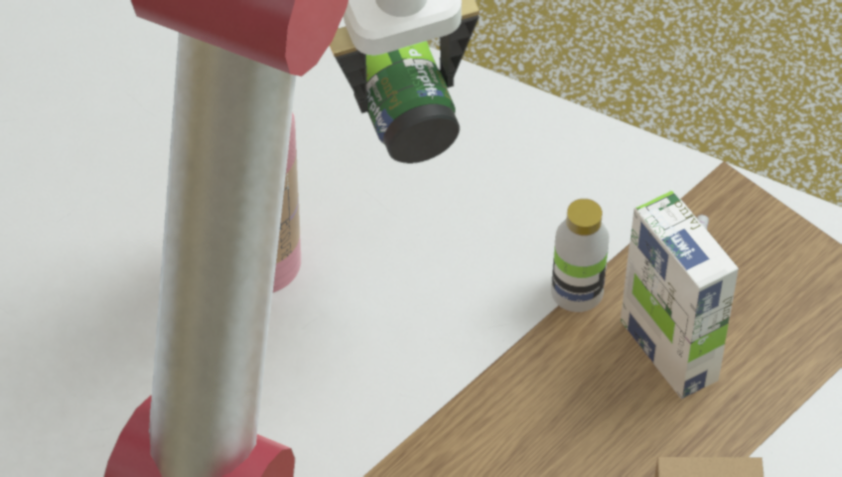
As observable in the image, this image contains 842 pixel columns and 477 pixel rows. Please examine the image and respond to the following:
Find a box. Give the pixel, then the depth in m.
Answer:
(677,293), 2.123 m

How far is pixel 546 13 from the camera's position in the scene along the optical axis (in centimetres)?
372.8

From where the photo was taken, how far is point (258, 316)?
6.070 feet

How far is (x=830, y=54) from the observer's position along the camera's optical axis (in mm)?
3687

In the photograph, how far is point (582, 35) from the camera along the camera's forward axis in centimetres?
370.4

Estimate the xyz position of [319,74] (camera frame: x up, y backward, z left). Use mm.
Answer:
(152, -2423, 94)

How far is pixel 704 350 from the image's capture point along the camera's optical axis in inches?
85.20

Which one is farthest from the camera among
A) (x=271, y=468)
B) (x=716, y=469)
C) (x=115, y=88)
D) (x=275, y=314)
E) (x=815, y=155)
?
(x=815, y=155)

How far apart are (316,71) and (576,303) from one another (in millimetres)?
357

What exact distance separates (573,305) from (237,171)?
57.6cm

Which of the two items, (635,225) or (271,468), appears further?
(635,225)

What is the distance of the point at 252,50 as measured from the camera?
1.665m

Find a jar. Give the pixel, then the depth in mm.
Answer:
(410, 104), 2081 mm

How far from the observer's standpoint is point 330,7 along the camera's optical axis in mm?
1698

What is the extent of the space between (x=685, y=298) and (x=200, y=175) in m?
0.516

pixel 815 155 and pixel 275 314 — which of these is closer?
pixel 275 314

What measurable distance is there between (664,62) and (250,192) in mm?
1976

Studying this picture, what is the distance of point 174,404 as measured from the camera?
189.2 centimetres

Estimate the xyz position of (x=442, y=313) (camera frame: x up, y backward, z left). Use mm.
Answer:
(-65, -2260, -18)
